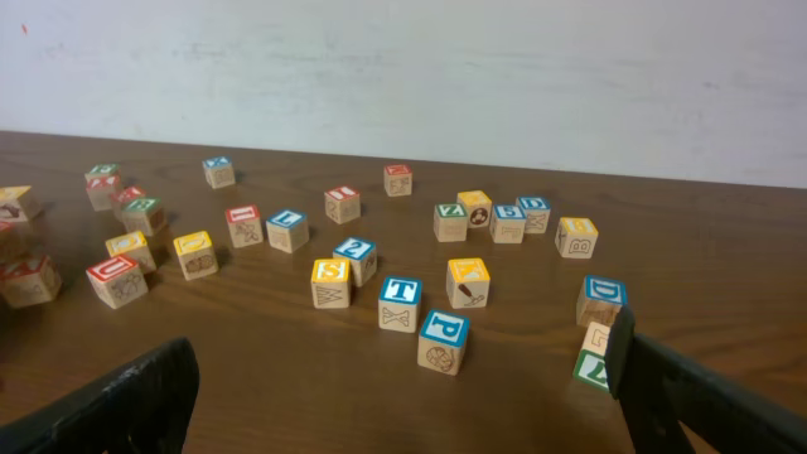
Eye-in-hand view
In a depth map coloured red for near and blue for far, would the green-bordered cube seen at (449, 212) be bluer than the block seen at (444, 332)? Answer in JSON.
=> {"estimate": "yes"}
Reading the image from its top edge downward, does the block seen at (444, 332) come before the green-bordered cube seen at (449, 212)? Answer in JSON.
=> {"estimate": "no"}
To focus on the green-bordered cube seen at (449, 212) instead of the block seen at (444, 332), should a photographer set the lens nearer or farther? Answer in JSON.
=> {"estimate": "farther"}
